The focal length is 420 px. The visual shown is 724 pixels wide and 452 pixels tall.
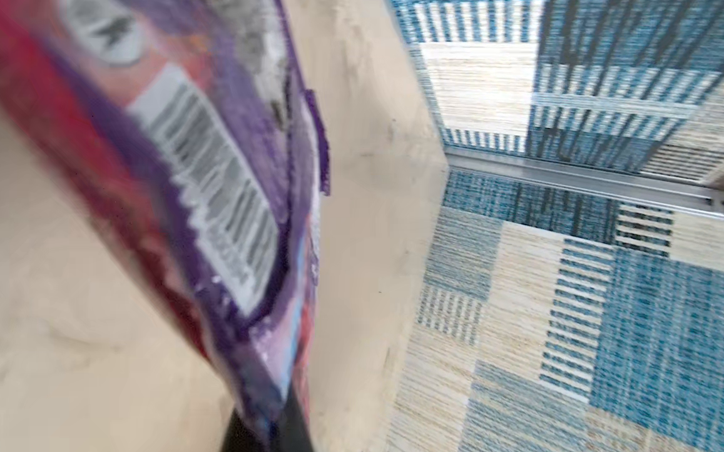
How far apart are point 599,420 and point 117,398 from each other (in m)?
0.718

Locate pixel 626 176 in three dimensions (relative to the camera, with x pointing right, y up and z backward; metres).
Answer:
(0.376, 0.077, -0.720)

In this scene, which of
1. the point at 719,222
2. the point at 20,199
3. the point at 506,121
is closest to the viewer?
the point at 20,199

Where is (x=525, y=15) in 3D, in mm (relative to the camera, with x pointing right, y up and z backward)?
(140, 175, -389)

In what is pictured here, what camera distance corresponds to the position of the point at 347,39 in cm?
27.0

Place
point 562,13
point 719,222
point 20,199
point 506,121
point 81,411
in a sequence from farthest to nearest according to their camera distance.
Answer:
point 719,222
point 506,121
point 562,13
point 81,411
point 20,199

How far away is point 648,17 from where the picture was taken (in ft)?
1.217

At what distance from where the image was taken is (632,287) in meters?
0.725

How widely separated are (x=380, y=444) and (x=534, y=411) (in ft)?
0.761

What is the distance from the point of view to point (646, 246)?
28.63 inches

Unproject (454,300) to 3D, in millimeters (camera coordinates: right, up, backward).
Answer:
(144, -111, -790)

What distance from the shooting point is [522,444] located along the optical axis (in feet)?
2.418

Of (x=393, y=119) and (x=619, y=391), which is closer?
(x=393, y=119)

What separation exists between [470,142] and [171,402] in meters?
0.659

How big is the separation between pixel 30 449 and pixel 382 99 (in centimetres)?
31.8

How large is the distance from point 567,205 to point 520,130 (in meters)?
0.173

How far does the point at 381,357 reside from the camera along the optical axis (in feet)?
1.893

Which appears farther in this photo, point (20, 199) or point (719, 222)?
point (719, 222)

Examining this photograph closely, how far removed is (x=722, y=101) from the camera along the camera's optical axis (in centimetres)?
47.8

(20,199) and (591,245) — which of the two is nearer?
(20,199)

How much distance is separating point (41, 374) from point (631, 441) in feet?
2.508

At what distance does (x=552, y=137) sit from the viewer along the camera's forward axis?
65.6cm

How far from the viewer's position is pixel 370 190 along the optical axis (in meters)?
0.387
